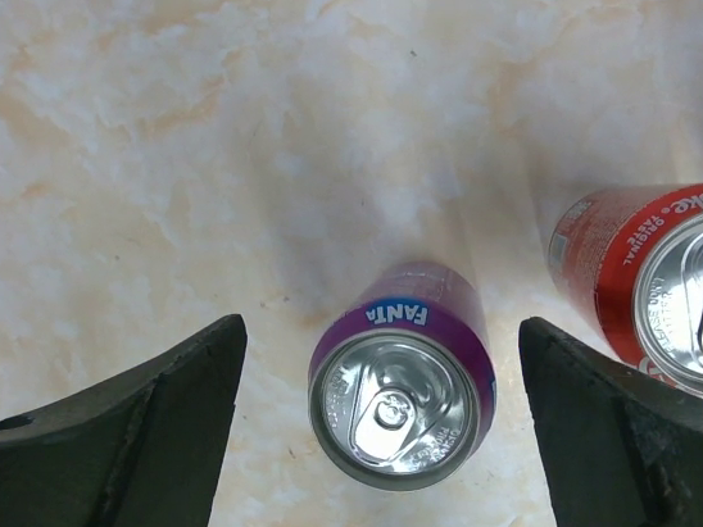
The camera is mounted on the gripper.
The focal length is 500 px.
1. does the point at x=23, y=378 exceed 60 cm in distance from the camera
no
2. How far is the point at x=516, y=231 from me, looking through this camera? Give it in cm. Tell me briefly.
Roughly 24.7 cm from the viewpoint.
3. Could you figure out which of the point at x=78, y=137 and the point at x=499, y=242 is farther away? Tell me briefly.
It's the point at x=78, y=137.
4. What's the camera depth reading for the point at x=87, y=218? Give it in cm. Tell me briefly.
I'd say 30.0 cm.
